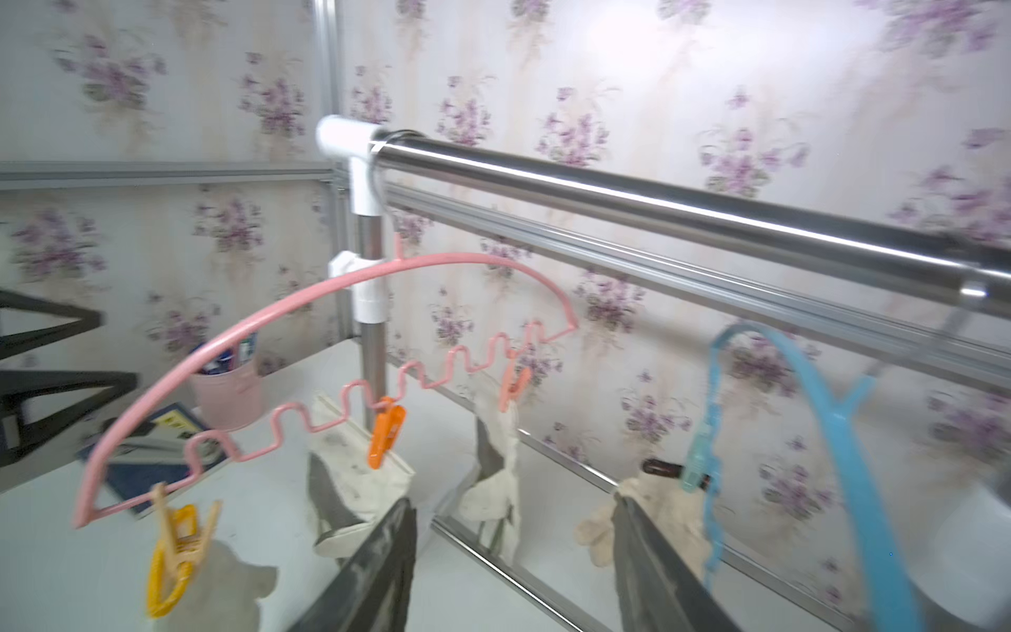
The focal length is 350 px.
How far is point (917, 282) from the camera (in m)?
0.12
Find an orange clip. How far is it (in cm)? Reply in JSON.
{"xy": [391, 417], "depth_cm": 32.6}
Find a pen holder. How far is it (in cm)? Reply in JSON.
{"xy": [229, 393], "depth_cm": 60.3}
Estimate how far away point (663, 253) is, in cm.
52.5
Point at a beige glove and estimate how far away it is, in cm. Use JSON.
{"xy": [672, 505], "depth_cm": 34.6}
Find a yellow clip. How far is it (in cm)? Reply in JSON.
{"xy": [180, 549], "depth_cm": 23.6}
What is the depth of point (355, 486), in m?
0.35
